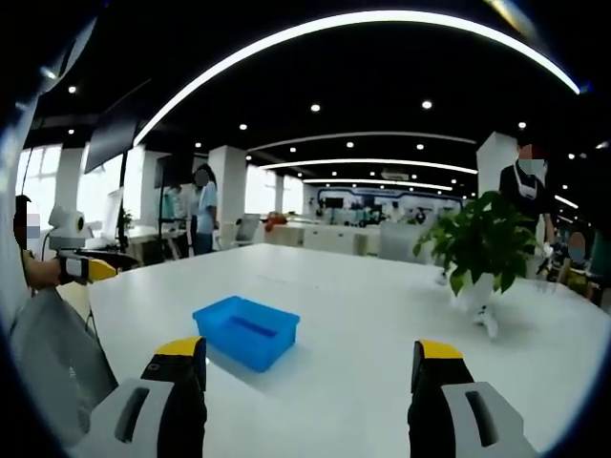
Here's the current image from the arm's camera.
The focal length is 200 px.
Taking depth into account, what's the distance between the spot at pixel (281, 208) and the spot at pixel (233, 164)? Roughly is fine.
2.0 meters or so.
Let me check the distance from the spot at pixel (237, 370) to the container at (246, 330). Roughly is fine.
Around 0.1 meters, point to point.
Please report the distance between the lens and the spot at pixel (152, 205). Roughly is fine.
3.5 meters or so.
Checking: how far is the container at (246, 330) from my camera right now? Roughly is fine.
Maybe 0.4 meters.
